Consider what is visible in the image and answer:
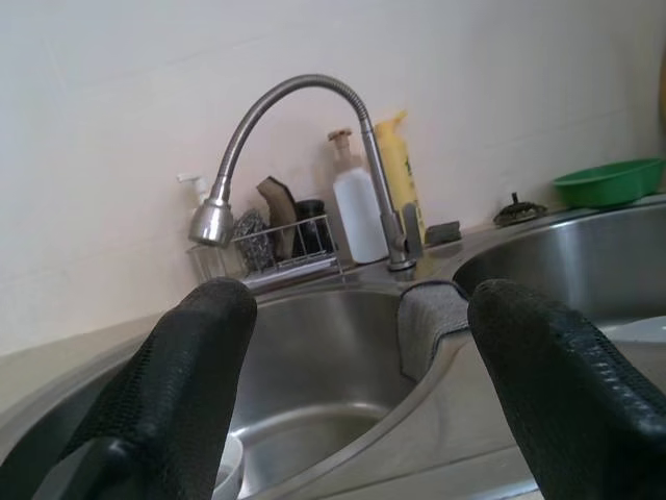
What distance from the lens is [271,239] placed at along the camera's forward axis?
0.57 meters

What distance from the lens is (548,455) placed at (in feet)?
0.24

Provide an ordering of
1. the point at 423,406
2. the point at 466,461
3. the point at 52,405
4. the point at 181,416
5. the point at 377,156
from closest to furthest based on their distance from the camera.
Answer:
the point at 181,416
the point at 466,461
the point at 423,406
the point at 52,405
the point at 377,156

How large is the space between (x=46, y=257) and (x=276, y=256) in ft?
1.13

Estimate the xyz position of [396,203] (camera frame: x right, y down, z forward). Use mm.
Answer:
(85, -62, 588)

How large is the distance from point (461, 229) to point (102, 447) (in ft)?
2.06

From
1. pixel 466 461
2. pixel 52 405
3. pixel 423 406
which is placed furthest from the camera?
pixel 52 405

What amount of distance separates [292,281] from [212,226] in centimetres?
20.9

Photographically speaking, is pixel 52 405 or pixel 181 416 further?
pixel 52 405

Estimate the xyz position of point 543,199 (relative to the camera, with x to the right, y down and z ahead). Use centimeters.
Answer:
(32.1, -7.5, 64.9)

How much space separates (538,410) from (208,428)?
0.06 metres

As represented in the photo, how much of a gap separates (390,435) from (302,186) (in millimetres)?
452

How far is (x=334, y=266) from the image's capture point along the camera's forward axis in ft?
1.89

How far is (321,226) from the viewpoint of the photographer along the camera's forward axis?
0.58m

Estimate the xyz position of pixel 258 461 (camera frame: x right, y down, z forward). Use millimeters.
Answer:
(-88, 244, 480)

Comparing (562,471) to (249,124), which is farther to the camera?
(249,124)

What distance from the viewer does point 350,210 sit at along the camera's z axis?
573 mm

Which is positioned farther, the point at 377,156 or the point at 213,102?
the point at 213,102

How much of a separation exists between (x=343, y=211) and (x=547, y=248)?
270 mm

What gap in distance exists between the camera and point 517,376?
0.264 feet

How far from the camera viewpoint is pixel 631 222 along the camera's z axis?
523mm

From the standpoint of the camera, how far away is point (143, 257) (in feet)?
2.04

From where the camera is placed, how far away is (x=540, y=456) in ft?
0.25
